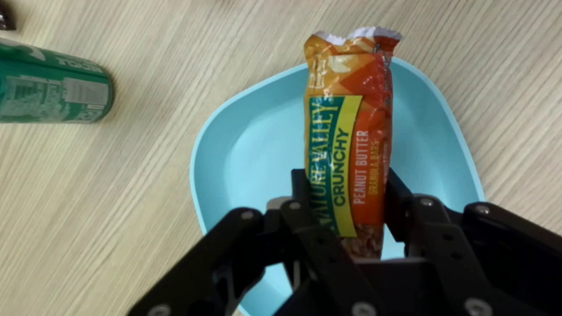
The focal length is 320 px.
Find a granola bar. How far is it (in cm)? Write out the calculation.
Location: (347, 140)
Endpoints: (305, 137), (391, 145)
Size in the image = √((391 − 305)² + (145 − 137)²) = 86 px
True size ≈ 3.8 cm
Depth = focal length × true size / size in the image = 320 × 3.8 / 86 = 14.1 cm
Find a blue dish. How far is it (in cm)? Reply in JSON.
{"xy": [259, 145], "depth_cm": 25.3}
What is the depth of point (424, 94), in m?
0.201
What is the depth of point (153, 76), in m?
0.275
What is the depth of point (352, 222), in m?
0.143
